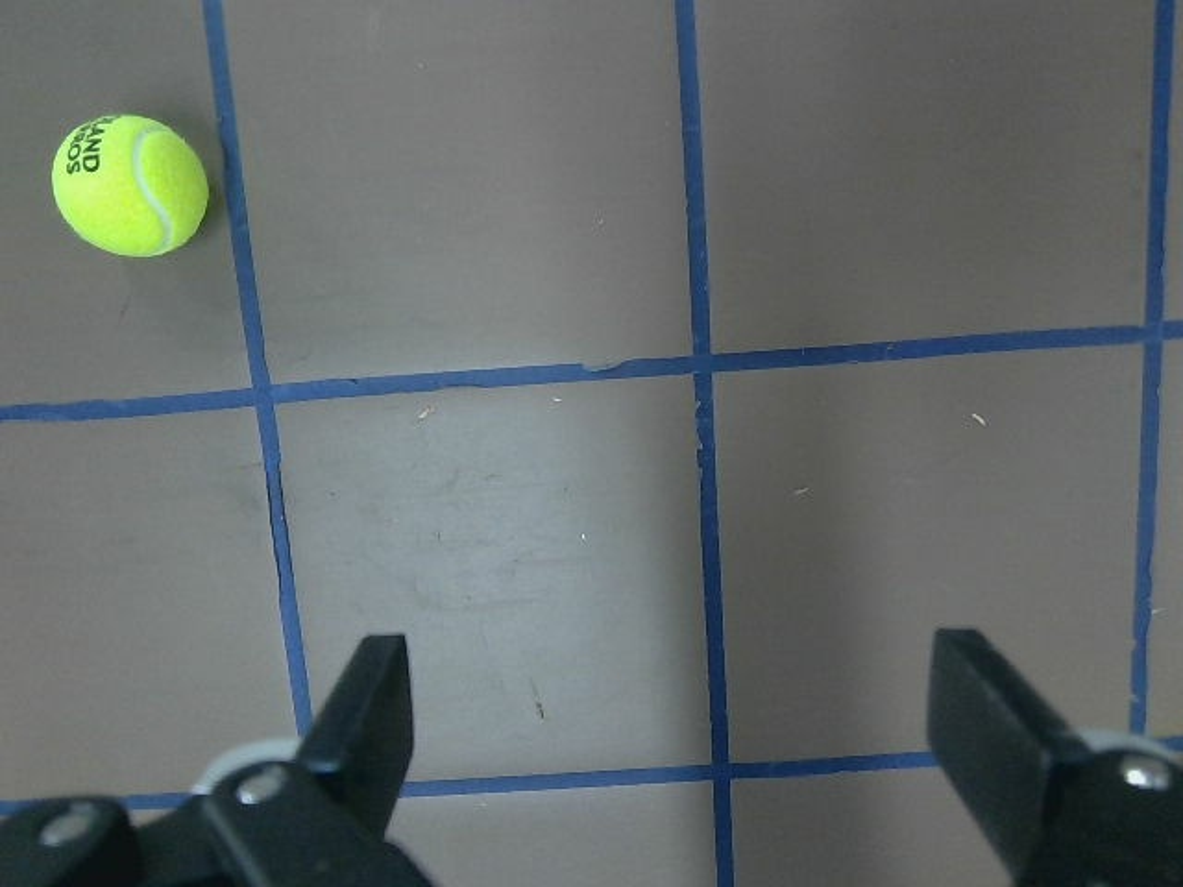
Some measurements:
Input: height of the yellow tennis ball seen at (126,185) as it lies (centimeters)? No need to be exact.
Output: 6 centimetres.
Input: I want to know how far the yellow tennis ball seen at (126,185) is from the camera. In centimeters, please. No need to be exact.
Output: 39 centimetres.
